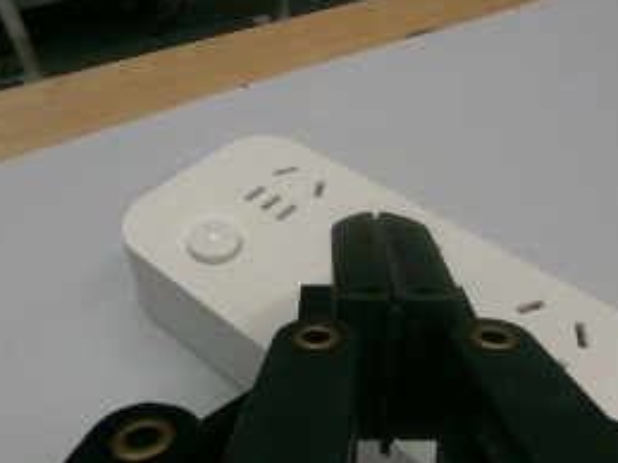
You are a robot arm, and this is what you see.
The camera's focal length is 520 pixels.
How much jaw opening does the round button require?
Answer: 0.6 inches
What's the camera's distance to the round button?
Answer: 5.5 inches
